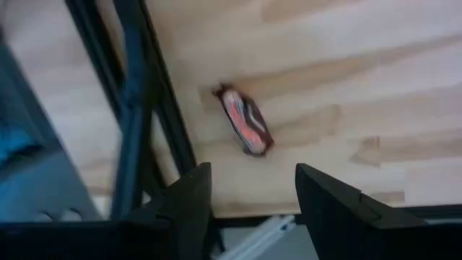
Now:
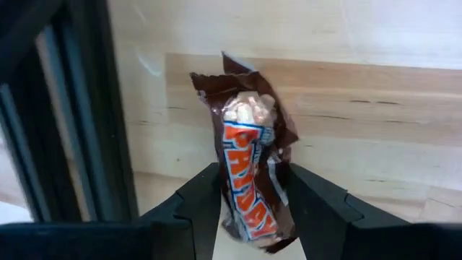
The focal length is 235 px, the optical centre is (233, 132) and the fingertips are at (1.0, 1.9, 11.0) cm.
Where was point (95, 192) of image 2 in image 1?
[181, 157]
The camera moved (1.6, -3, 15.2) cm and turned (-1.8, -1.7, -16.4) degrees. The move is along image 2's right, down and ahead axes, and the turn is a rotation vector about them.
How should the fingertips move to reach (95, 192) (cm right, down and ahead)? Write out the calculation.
In image 1: (181, 157)
Lens distortion: small
Corrected for the turn = (181, 157) rotated by (1.8, 1.7, 16.4) degrees = (184, 135)
Disparity in x = 184 − 95 = 89 px
Pixels from centre = 184 − 233 = -49 px
Depth = (focal length × move right − pixels from centre × move ahead) / disparity = (235 × 1.6 − (-49) × 15.2) / 89 = (376 − (-744.8)) / 89 = 1120.8 / 89 = 12.6 cm
Right of the camera = (x − centre x) × depth / focal length = (95 − 233) × 12.6 / 235 = -7.4 cm
Down from the camera = (y − centre y) × depth / focal length = (192 − 132) × 12.6 / 235 = 3.2 cm
Offset = (right, down, depth) − fingertips = (-7.4, 3.2, 12.6) − (1.0, 1.9, 11.0) = (-8.4, 1.3, 1.6) cm
Would closing now pinch that exact spot? no
